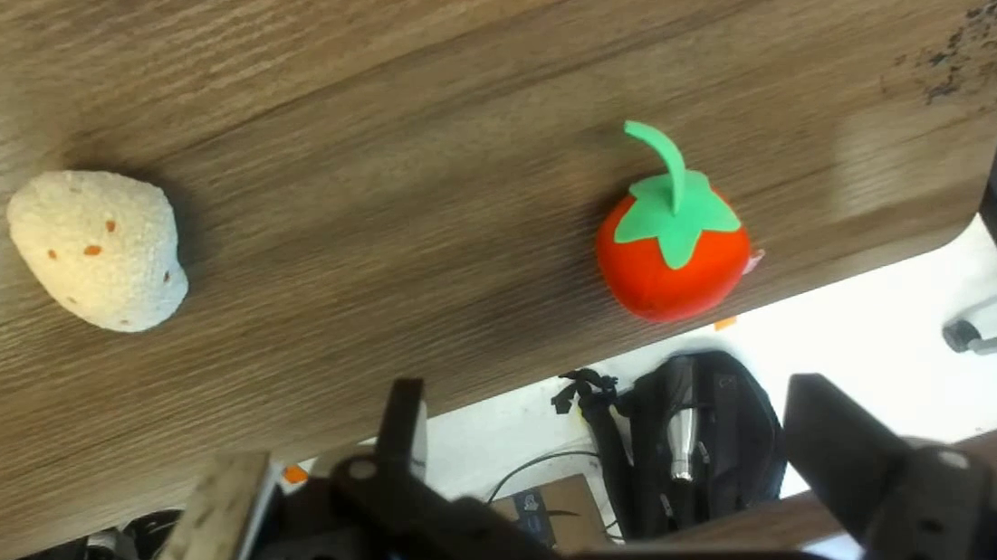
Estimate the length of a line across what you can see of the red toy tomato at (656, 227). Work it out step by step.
True size ≈ 4.8 cm
Endpoints: (603, 278), (707, 179)
Size in pixels = sqrt((707 - 603)^2 + (278 - 179)^2) = 144 px
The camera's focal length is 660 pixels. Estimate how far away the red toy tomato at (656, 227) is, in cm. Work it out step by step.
Depth = focal length * true size / size in pixels = 660 * 4.8 / 144 = 22.0 cm
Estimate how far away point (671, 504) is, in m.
1.263
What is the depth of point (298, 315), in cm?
25.7
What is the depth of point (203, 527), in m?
0.098
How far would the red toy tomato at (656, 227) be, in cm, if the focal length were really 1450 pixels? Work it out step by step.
Depth = focal length * true size / size in pixels = 1450 * 4.8 / 144 = 48.3 cm
